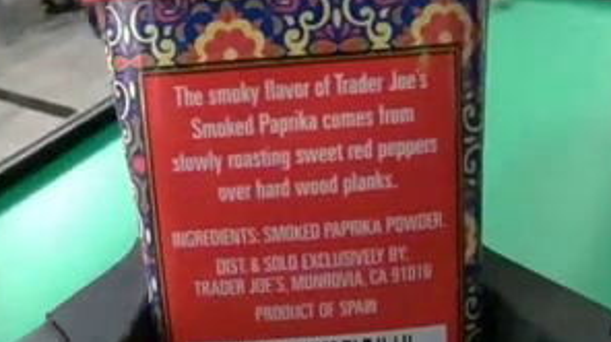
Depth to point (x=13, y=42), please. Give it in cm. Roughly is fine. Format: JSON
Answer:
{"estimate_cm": 345}
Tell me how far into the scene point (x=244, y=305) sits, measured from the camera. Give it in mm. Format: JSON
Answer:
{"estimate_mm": 74}
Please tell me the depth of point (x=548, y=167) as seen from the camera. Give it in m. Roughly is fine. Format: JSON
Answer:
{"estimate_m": 0.43}
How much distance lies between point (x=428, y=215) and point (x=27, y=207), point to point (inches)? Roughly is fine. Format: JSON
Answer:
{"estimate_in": 18}
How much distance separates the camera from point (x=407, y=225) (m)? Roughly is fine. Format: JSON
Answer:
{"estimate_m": 0.07}
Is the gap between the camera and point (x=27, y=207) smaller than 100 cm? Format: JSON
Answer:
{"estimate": true}
